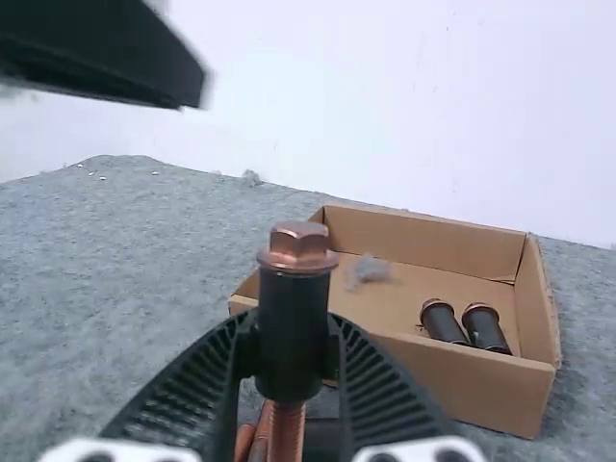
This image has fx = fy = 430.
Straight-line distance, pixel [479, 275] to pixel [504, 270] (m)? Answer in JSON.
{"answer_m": 0.02}
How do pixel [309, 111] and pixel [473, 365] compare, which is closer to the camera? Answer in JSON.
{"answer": "pixel [473, 365]"}
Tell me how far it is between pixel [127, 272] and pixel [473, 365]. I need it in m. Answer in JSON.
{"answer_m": 0.26}
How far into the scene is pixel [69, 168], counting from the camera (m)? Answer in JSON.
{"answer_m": 0.64}
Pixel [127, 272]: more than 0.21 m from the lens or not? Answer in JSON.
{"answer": true}
